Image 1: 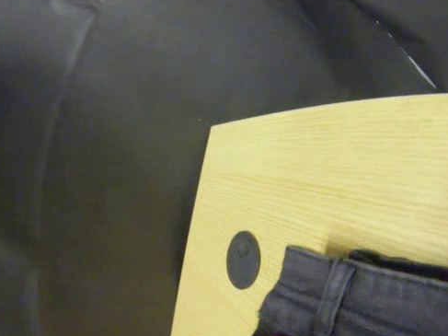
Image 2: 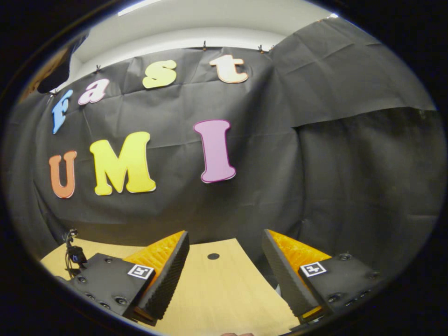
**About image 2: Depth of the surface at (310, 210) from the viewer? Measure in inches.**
Approximately 27.1 inches.

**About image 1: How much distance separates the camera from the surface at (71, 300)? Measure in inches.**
The depth is 10.9 inches.

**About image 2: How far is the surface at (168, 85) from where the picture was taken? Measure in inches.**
24.6 inches from the camera.

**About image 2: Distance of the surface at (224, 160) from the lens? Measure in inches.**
25.6 inches.

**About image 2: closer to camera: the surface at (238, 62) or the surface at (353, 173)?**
The closer one is the surface at (353, 173).

